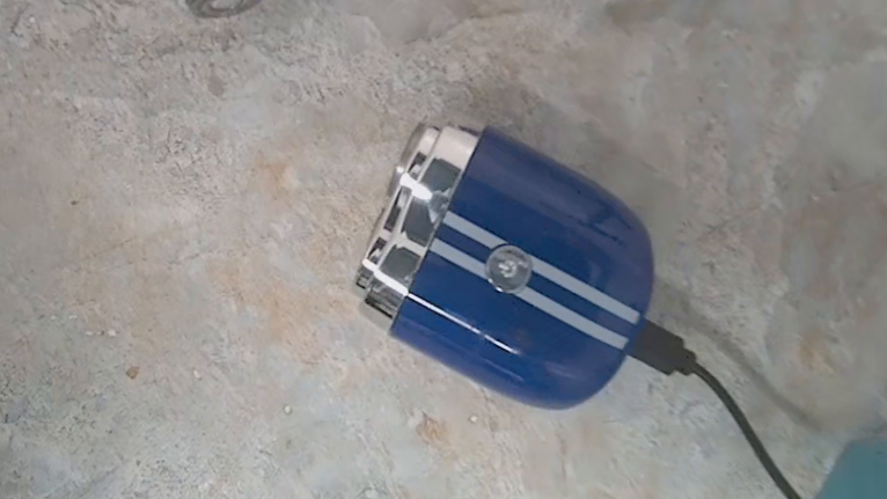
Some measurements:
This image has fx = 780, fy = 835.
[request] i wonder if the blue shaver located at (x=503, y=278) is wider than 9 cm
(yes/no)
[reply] no
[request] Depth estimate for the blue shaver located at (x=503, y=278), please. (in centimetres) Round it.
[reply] around 19 cm
